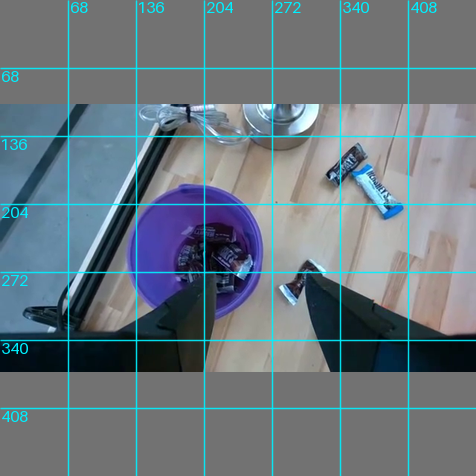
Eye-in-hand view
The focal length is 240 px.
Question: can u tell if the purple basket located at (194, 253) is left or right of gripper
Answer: Left.

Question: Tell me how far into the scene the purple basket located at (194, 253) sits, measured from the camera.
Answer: ~34.9 centimeters.

